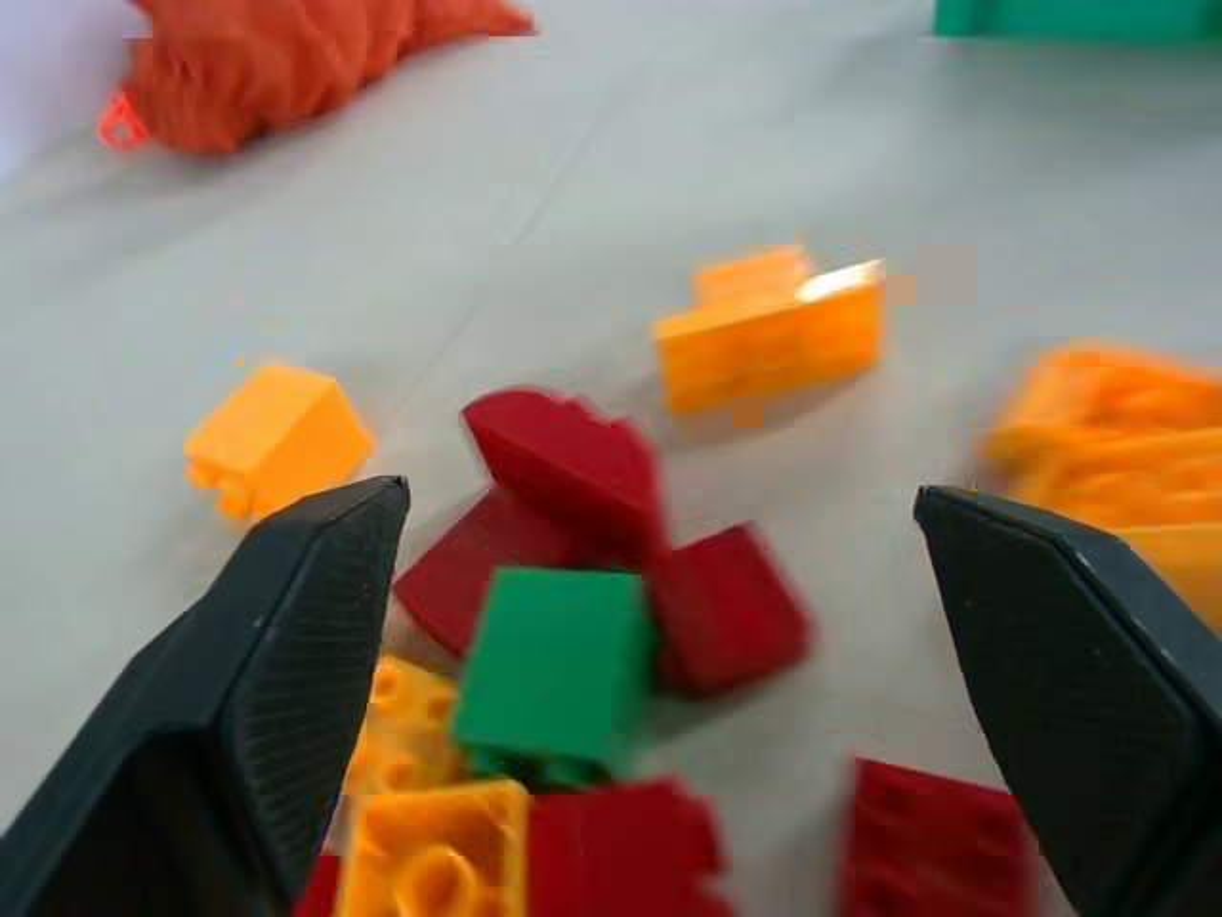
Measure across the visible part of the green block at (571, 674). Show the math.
Physical size ≈ 3.8 cm
Edge pixels: (466, 659), (651, 687)
Size in the image = √((651 − 466)² + (687 − 659)²) = 187 px
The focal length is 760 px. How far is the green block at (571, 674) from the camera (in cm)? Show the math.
Depth = focal length × physical size ÷ size in the image = 760 × 3.8 ÷ 187 = 15.4 cm
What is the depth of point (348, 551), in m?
0.079
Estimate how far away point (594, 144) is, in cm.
37.8
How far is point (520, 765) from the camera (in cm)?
13.8
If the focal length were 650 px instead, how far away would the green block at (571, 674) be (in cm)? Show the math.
Depth = focal length × physical size ÷ size in the image = 650 × 3.8 ÷ 187 = 13.2 cm
